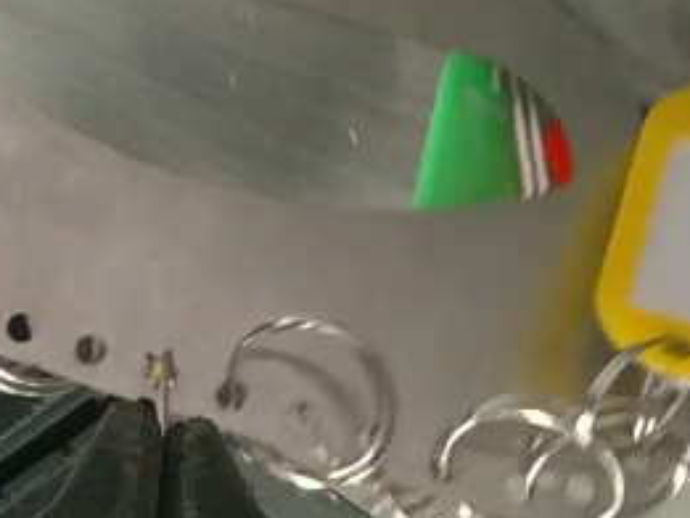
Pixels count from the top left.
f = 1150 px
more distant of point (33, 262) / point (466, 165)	point (466, 165)
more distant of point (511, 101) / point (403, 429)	point (511, 101)
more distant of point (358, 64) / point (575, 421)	point (358, 64)
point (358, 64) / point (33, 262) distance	9.0 cm
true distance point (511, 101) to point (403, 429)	5.6 cm
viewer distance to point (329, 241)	15.7 cm
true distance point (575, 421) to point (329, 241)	4.0 cm
